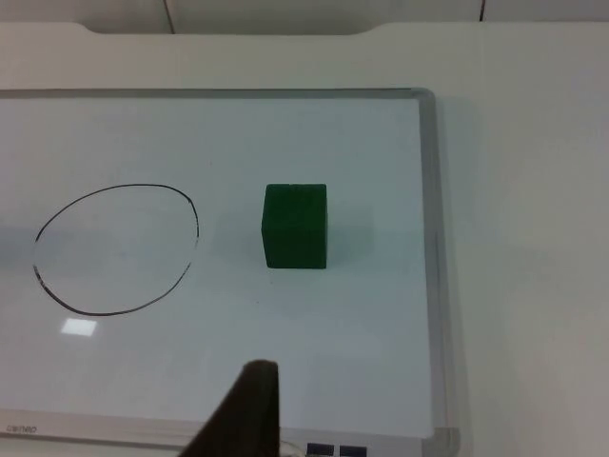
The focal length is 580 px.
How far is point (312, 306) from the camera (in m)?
0.445
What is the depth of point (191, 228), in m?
0.507
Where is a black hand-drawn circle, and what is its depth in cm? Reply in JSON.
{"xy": [51, 294], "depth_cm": 47.4}
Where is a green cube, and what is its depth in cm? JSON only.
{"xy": [295, 214], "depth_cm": 43.6}
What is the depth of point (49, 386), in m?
0.422
